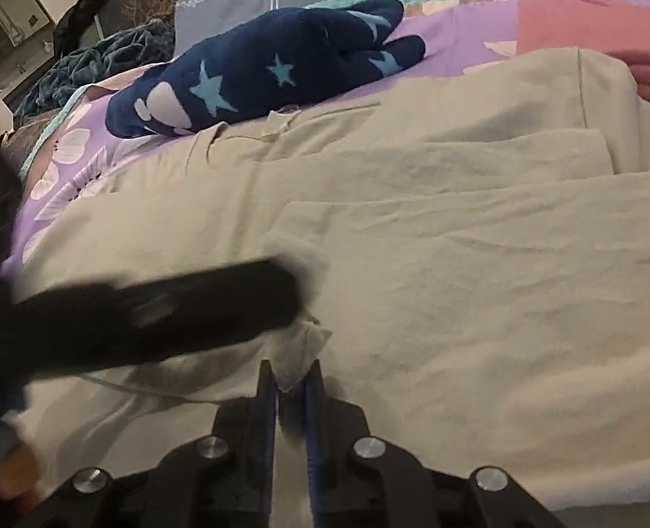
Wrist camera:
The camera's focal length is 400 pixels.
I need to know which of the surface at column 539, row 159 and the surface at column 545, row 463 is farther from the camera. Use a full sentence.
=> Given the surface at column 539, row 159 and the surface at column 545, row 463, the farther one from the lens is the surface at column 539, row 159.
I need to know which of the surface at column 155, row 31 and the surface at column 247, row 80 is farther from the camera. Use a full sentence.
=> Given the surface at column 155, row 31 and the surface at column 247, row 80, the farther one from the lens is the surface at column 155, row 31.
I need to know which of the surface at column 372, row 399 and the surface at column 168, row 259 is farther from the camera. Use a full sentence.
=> Given the surface at column 372, row 399 and the surface at column 168, row 259, the farther one from the lens is the surface at column 168, row 259.
